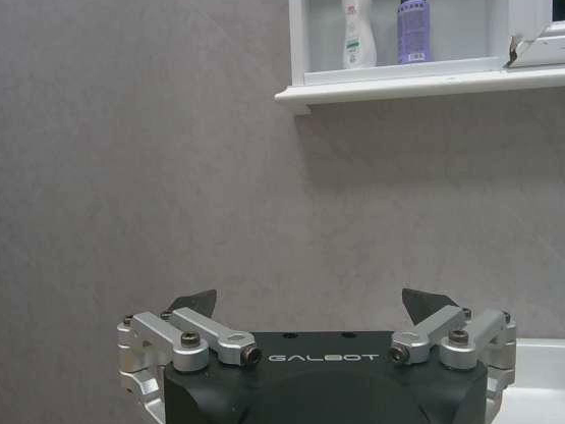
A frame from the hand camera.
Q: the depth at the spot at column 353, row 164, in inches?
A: 25.7 in
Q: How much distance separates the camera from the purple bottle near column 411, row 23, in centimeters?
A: 54.5 cm
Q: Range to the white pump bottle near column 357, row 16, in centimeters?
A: 55.2 cm
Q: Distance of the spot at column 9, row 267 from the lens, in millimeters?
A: 826 mm
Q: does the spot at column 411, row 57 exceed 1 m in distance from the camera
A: no
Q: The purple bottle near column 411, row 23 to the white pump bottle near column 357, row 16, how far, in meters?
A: 0.075 m
